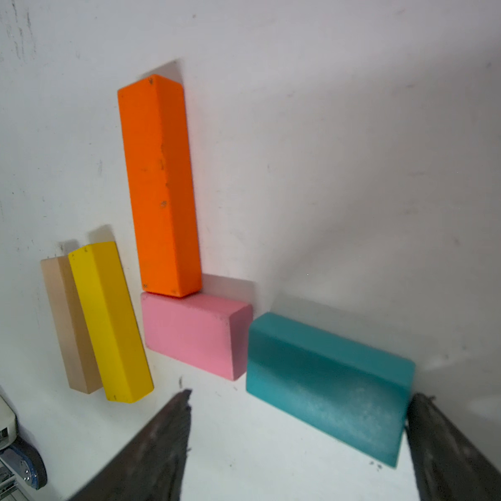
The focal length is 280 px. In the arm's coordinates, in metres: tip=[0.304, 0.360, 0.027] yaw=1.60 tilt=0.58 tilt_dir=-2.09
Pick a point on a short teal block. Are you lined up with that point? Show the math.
Short teal block: at (329, 381)
Spot straight below the gripper: (307, 409)
Gap right in the picture ≈ 0.007 m
Gap up in the picture ≈ 0.012 m
Picture right, in the arm's axes = (cos(yaw), sin(yaw)) = (cos(1.60), sin(1.60)) = (-0.029, 1.000)
Picture up, in the arm's axes = (-sin(yaw), cos(yaw)) = (-1.000, -0.029)
Move = gap right · picture right + gap up · picture up = 0.007 · (-0.029, 1.000) + 0.012 · (-1.000, -0.029) = (-0.012, 0.007) m
Target = tip + move = (0.304, 0.360) + (-0.012, 0.007) = (0.292, 0.367) m
Distance to move = √((-0.012)² + 0.007²) = 0.014 m
Lined up (within 0.02 m)? 0.014 < 0.02, so yes
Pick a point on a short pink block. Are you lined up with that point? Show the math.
Short pink block: at (193, 336)
Spot straight below the gripper: (307, 409)
Gap right in the picture ≈ -0.055 m
Gap up in the picture ≈ 0.011 m
Picture right, in the arm's axes = (cos(yaw), sin(yaw)) = (cos(1.60), sin(1.60)) = (-0.029, 1.000)
Picture up, in the arm's axes = (-sin(yaw), cos(yaw)) = (-1.000, -0.029)
Move = gap right · picture right + gap up · picture up = -0.055 · (-0.029, 1.000) + 0.011 · (-1.000, -0.029) = (-0.009, -0.055) m
Target = tip + move = (0.304, 0.360) + (-0.009, -0.055) = (0.295, 0.305) m
Distance to move = √((-0.009)² + (-0.055)²) = 0.056 m
Lined up (within 0.02 m)? 0.056 ≥ 0.02, so no
